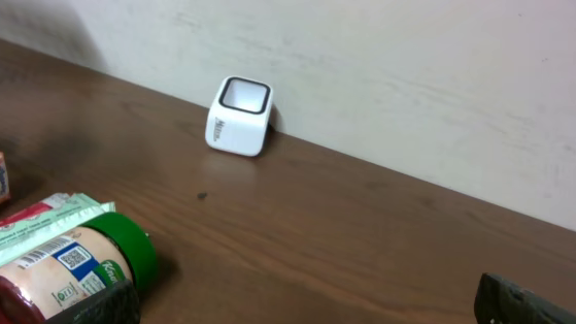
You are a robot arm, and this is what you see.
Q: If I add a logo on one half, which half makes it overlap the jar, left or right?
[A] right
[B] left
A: [B]
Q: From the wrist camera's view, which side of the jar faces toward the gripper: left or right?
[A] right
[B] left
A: [A]
